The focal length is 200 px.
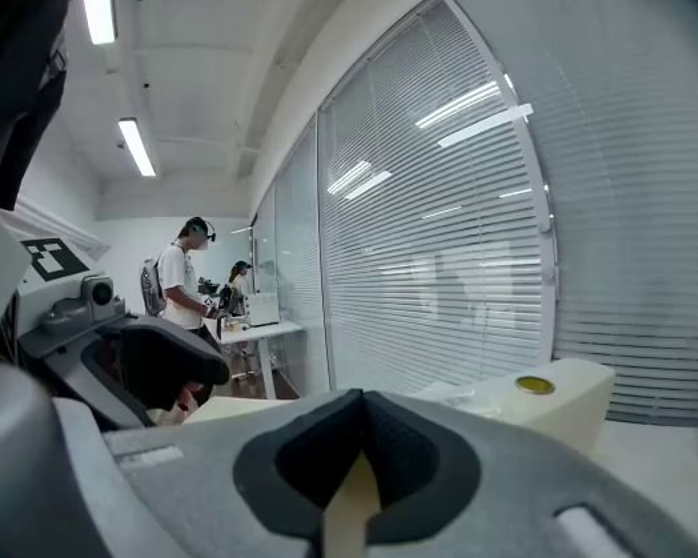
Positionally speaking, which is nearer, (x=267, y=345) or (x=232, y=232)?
(x=267, y=345)

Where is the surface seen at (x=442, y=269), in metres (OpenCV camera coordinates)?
(0.281, -0.030, 0.567)

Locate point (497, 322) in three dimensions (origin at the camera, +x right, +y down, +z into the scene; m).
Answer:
(0.384, 0.110, 0.438)

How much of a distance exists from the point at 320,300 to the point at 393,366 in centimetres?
61.8

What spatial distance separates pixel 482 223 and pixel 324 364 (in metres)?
1.13

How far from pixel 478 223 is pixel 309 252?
102.5 cm

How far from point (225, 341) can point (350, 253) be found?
1.01 meters

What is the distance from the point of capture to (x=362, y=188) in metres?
0.85

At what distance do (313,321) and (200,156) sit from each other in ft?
10.76

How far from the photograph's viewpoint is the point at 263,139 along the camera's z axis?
247.7cm

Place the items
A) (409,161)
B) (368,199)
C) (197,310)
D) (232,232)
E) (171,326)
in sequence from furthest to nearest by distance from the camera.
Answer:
1. (232,232)
2. (197,310)
3. (368,199)
4. (409,161)
5. (171,326)

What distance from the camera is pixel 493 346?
44.4 centimetres

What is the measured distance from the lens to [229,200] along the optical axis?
325.4 centimetres

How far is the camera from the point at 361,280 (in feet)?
2.90

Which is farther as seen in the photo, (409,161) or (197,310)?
(197,310)

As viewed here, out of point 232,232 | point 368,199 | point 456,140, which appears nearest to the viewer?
point 456,140

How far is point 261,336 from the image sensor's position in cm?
131.2

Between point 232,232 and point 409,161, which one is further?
point 232,232

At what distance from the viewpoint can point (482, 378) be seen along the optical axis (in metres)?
0.46

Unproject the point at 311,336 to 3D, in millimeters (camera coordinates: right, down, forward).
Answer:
(-265, 396, 1349)

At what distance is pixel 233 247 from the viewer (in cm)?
331.8

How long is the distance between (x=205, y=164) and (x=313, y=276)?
10.555 ft

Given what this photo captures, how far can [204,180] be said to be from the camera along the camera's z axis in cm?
299.1
